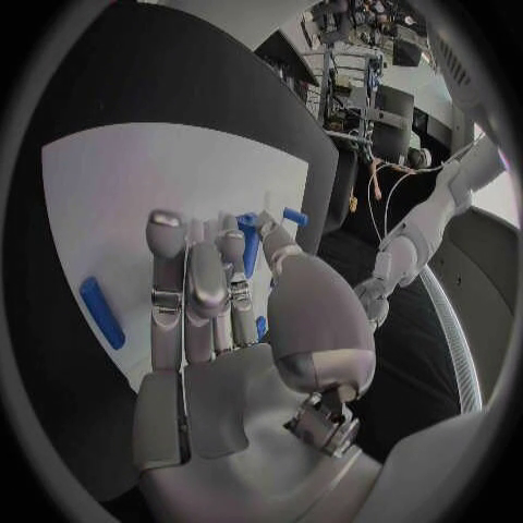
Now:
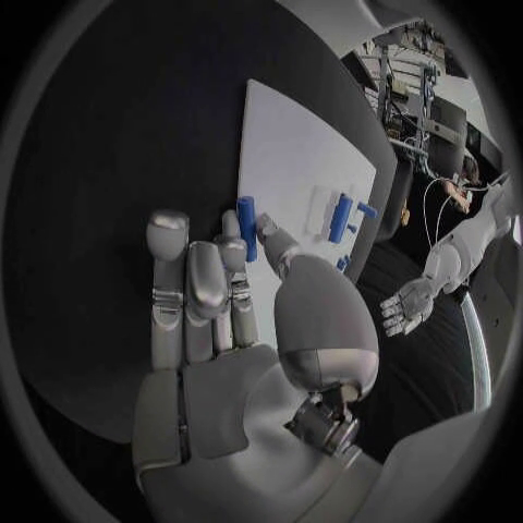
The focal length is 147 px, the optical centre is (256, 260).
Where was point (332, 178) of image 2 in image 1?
[230, 194]
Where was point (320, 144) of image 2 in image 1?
[195, 156]
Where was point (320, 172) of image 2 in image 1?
[203, 195]
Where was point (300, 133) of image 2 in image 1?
[148, 156]
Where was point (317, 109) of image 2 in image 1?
[184, 108]
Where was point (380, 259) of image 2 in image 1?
[333, 248]
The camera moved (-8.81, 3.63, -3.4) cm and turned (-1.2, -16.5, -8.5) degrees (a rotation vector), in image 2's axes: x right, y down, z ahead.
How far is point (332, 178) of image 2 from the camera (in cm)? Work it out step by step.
Match in image 1: (230, 194)
Lens distortion: too large to triangulate
Estimated depth ≈ 18.7 cm
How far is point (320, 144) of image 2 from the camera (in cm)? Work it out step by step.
Match in image 1: (195, 156)
Lens distortion: too large to triangulate
Estimated depth ≈ 14.9 cm
